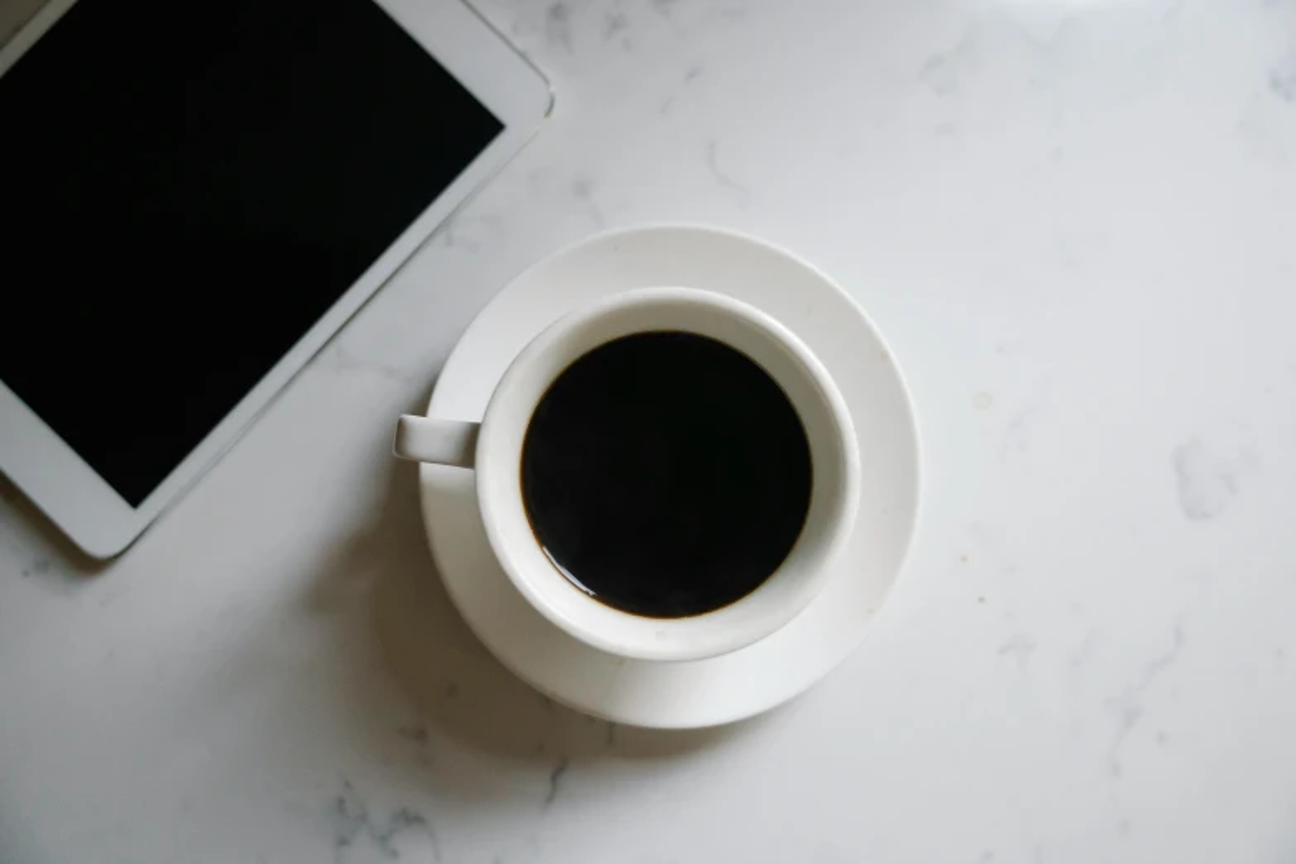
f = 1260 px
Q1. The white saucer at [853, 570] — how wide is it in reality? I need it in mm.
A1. Around 149 millimetres

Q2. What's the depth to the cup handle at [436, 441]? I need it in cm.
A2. Around 34.9 centimetres

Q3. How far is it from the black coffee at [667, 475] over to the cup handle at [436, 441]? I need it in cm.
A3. Around 7.1 centimetres

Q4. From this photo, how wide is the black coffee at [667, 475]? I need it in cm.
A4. Around 8.5 centimetres

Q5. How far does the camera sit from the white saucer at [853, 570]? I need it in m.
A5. Around 0.380 metres

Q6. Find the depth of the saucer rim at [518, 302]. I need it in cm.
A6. Around 38.0 centimetres

